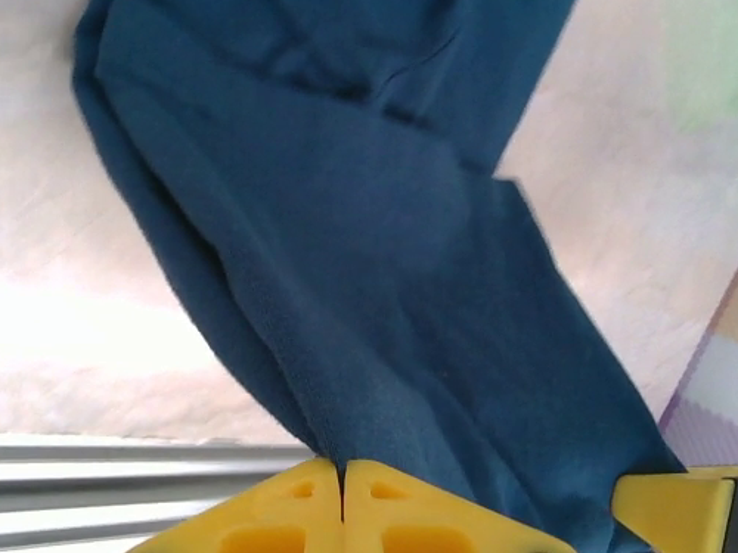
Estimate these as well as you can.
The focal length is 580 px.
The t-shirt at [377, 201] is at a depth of 25.7 centimeters.
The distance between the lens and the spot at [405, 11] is 24.5 centimeters.
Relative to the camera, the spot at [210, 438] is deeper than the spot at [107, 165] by 9.3 centimeters.
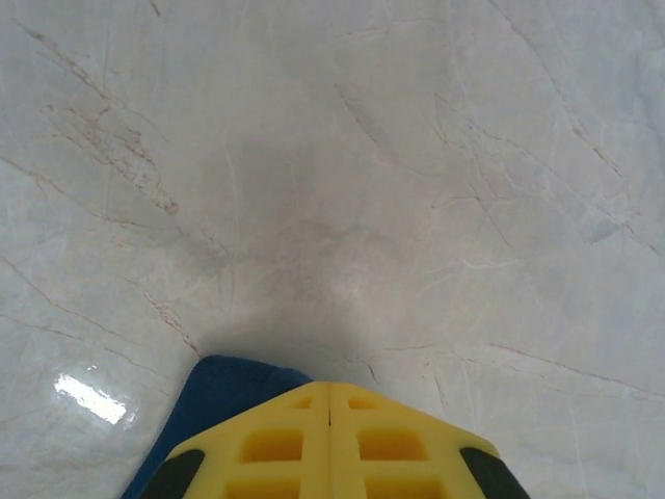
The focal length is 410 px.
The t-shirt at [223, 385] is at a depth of 11.0 centimeters.
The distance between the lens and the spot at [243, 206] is 11.3 centimeters.
